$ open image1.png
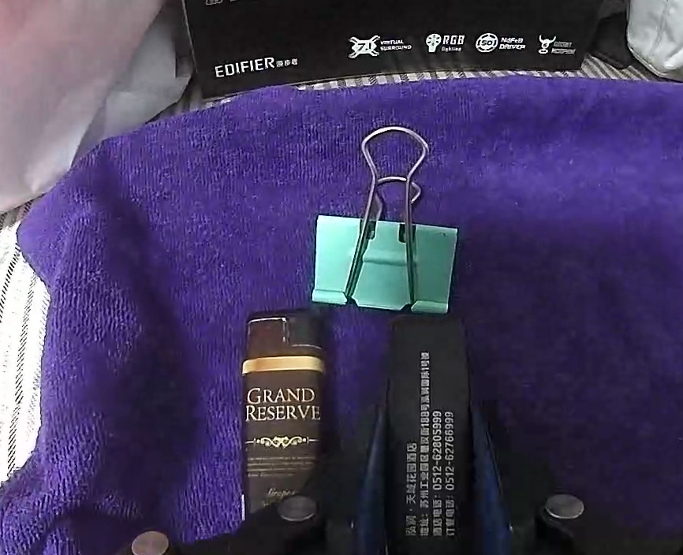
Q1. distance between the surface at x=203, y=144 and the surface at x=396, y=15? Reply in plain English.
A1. distance from the surface at x=203, y=144 to the surface at x=396, y=15 is roughly 11.3 centimetres

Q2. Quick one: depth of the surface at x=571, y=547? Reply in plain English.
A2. The camera's distance to the surface at x=571, y=547 comes out to 6.2 centimetres.

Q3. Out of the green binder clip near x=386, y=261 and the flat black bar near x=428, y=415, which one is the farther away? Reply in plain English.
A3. From the camera's viewpoint, the farther of the green binder clip near x=386, y=261 and the flat black bar near x=428, y=415 is the green binder clip.

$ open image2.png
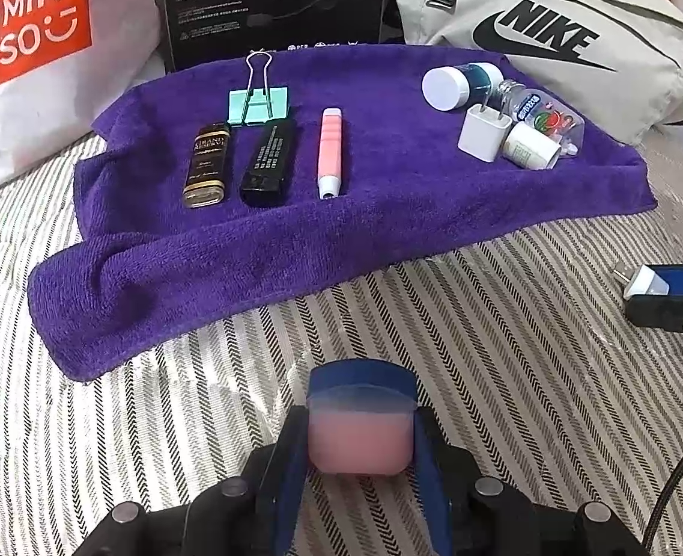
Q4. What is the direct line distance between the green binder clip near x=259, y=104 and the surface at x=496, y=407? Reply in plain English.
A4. The vector from the green binder clip near x=259, y=104 to the surface at x=496, y=407 has a length of 23.3 centimetres.

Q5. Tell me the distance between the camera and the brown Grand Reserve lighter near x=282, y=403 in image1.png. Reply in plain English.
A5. From where the picture was taken, the brown Grand Reserve lighter near x=282, y=403 in image1.png is about 12.3 centimetres away.

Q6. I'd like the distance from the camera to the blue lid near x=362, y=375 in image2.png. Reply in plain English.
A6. The blue lid near x=362, y=375 in image2.png sits 11.3 centimetres from the camera.

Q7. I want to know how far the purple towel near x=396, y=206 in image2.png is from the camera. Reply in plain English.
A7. The purple towel near x=396, y=206 in image2.png lies at roughly 14.3 centimetres from the camera.

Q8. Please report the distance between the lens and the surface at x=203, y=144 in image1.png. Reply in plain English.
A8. The surface at x=203, y=144 in image1.png lies at roughly 15.8 centimetres from the camera.

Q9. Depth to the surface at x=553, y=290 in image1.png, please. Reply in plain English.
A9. The surface at x=553, y=290 in image1.png has a depth from the camera of 14.9 centimetres.

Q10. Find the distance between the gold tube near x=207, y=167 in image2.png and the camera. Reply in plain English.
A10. Measured from the camera, the gold tube near x=207, y=167 in image2.png is 19.1 centimetres away.

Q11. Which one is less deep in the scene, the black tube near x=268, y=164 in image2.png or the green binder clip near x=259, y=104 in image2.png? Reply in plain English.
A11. Between the green binder clip near x=259, y=104 in image2.png and the black tube near x=268, y=164 in image2.png, the nearer to the camera turns out to be the black tube.

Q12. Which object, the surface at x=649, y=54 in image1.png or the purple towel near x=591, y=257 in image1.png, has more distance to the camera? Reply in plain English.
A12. Comparing how far the surface at x=649, y=54 in image1.png and the purple towel near x=591, y=257 in image1.png are from the camera, the farther is the surface at x=649, y=54 in image1.png.

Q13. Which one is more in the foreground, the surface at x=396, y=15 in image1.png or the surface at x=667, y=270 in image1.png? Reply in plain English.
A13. Of the surface at x=396, y=15 in image1.png and the surface at x=667, y=270 in image1.png, the camera is closer to the surface at x=667, y=270 in image1.png.

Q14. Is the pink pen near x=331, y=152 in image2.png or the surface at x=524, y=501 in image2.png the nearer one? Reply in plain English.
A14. Of the pink pen near x=331, y=152 in image2.png and the surface at x=524, y=501 in image2.png, the camera is closer to the surface at x=524, y=501 in image2.png.

